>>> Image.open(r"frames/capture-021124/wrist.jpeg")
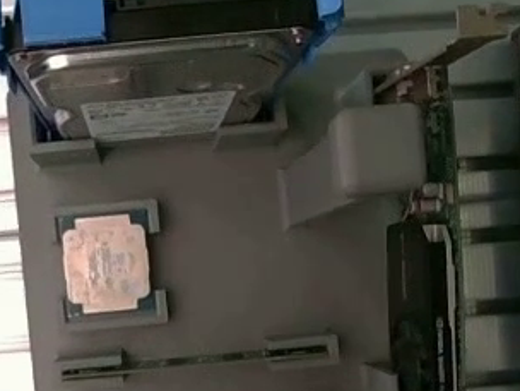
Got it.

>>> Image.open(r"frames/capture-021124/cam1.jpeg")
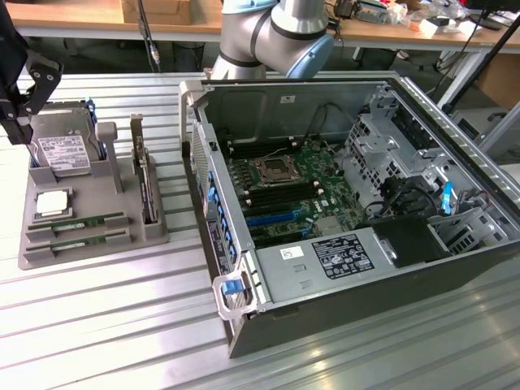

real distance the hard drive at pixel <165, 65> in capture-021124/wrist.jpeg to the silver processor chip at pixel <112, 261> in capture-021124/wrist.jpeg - 13.6 cm.
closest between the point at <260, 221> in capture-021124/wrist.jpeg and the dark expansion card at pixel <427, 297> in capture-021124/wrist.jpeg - The dark expansion card at pixel <427, 297> in capture-021124/wrist.jpeg.
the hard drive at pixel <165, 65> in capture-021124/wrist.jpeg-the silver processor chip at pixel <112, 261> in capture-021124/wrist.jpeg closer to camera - The hard drive.
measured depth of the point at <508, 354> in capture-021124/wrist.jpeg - 39.1 cm.
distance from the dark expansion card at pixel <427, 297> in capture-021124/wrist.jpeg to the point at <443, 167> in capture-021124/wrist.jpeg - 5.7 cm.
